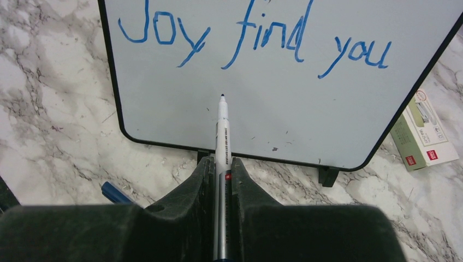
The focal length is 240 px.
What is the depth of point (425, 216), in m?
0.317
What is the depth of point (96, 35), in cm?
34.8
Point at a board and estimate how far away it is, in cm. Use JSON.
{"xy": [317, 65], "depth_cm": 21.8}
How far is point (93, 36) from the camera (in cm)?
34.7
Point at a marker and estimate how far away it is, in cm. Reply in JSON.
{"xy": [222, 191], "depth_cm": 12.0}
